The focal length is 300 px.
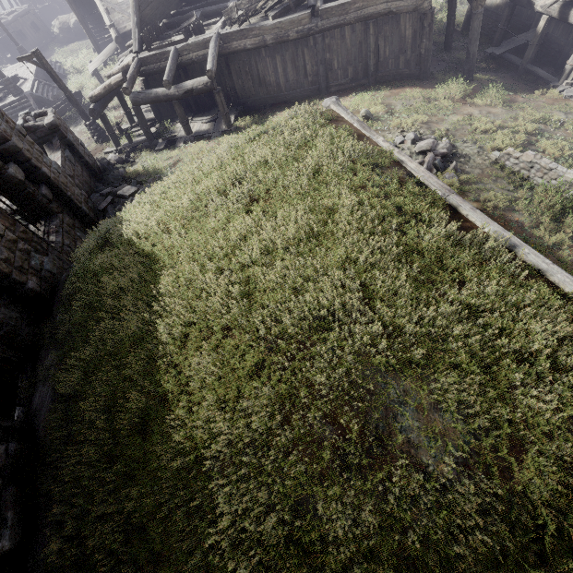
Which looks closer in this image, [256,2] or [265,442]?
[265,442]

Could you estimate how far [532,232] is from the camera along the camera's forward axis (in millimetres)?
8099

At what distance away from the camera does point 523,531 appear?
2.45 m

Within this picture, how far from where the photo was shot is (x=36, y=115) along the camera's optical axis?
1287cm

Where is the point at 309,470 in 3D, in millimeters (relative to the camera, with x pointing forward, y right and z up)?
(2726, 212, -1701)

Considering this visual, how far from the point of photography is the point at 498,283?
3523 millimetres

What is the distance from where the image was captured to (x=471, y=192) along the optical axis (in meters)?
9.10

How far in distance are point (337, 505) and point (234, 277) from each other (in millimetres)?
2769

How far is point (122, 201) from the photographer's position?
1222 centimetres

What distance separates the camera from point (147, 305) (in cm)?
434

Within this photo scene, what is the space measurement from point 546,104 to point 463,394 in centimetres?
1618

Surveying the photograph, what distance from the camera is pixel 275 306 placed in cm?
358

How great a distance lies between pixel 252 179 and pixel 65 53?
146ft

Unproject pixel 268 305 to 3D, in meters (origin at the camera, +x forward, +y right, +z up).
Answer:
(3.77, -0.24, -0.25)

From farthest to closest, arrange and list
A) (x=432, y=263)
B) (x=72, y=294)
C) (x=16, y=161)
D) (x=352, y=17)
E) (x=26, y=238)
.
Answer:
(x=352, y=17), (x=16, y=161), (x=26, y=238), (x=72, y=294), (x=432, y=263)

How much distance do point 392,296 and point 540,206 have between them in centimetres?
806

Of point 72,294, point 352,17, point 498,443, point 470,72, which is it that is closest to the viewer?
point 498,443

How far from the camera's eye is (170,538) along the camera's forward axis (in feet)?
9.33

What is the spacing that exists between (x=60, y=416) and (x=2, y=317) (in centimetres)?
317

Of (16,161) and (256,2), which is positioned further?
(256,2)

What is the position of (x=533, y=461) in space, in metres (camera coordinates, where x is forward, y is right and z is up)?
(2.46, 2.06, -1.46)

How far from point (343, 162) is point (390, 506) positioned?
16.0 feet

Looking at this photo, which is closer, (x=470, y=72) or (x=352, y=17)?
(x=352, y=17)
